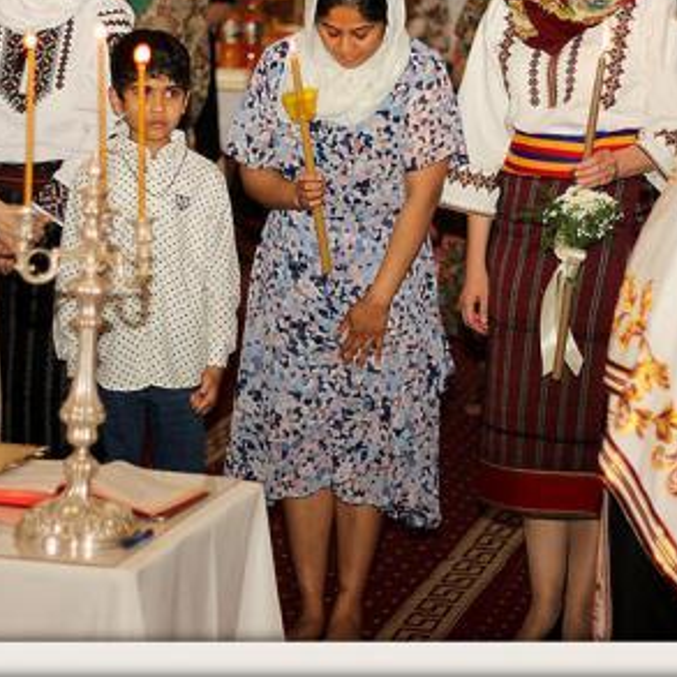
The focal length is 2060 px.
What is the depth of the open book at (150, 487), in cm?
320.7
